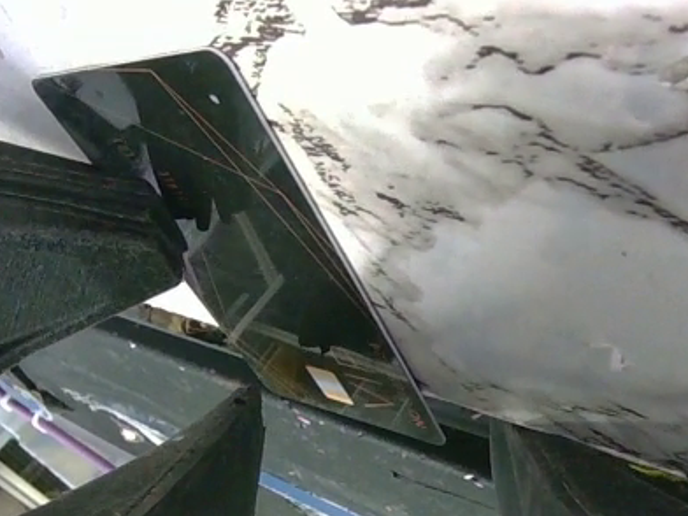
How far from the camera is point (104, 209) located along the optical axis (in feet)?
0.380

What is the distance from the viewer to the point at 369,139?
85 mm

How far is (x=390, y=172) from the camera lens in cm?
8.7

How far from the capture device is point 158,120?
0.111 meters

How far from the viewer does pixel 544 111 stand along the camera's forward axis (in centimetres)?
6.7

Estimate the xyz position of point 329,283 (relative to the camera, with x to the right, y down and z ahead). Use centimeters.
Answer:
(-0.2, 0.4, 11.6)

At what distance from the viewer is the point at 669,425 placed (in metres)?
0.089

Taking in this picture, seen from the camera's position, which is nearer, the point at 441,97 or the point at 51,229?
the point at 441,97

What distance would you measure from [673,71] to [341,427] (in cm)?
13.1

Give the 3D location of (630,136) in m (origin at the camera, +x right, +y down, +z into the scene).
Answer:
(0.027, -0.011, 0.063)

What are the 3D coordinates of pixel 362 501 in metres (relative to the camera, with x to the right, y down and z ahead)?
(0.006, 0.074, 0.204)

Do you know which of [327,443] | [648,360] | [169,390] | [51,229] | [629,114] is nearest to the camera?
[629,114]

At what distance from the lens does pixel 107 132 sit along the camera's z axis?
0.407 ft

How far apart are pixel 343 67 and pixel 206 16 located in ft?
0.065

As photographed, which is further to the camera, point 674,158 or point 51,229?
point 51,229

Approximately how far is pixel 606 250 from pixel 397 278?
0.036 metres

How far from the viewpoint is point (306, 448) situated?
198 millimetres

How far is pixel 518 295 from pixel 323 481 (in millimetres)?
142

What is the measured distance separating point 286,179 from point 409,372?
43 mm

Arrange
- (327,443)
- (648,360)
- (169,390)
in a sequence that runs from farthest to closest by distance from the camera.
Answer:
(169,390) > (327,443) > (648,360)

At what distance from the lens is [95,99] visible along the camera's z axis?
0.118m

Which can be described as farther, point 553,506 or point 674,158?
point 553,506

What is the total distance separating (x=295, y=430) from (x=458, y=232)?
4.68 inches
